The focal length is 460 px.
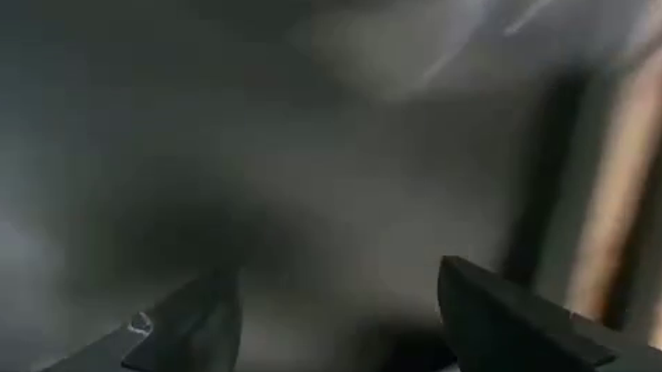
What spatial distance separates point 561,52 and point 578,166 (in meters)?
0.05

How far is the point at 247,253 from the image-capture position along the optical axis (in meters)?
0.18

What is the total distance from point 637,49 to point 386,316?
173mm

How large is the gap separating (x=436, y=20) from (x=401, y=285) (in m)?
0.11

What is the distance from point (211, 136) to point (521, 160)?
138 millimetres

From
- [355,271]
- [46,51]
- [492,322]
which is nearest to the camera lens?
[492,322]

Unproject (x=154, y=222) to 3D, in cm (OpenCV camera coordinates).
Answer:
(-6.7, 1.4, 17.0)

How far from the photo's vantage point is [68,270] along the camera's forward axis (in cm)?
16.2

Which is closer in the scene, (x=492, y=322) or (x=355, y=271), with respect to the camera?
(x=492, y=322)

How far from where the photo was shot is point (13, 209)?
0.16 metres

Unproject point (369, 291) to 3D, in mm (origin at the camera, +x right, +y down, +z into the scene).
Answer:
(16, 45, 194)

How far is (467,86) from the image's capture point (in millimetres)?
203

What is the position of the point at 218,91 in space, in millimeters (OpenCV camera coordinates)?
(-44, -36, 175)

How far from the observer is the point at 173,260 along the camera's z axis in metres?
0.17

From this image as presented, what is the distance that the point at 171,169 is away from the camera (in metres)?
0.17

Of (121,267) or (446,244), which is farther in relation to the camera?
(446,244)

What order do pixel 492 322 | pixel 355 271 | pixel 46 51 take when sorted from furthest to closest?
pixel 355 271 → pixel 46 51 → pixel 492 322

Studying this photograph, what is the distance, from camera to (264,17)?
0.588 ft

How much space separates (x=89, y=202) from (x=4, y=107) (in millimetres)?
43

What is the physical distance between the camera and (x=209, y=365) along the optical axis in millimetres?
75

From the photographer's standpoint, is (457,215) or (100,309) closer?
(100,309)

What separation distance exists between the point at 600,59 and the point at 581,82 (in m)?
0.01

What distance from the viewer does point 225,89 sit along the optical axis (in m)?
0.18
